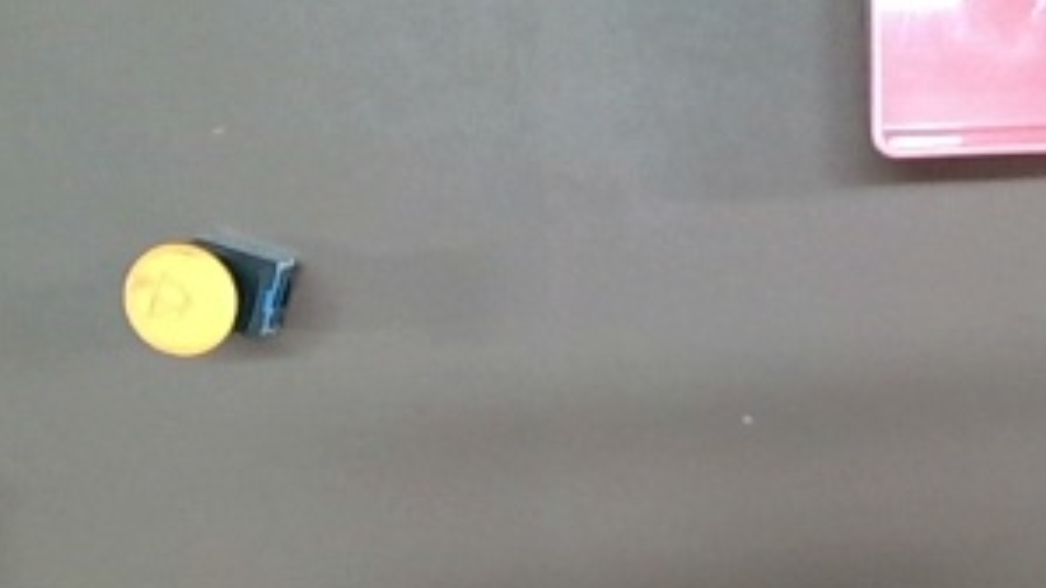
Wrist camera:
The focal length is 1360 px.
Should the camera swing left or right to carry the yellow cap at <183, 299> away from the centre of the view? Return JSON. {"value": "right"}
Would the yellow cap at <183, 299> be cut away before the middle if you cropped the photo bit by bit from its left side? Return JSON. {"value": "yes"}
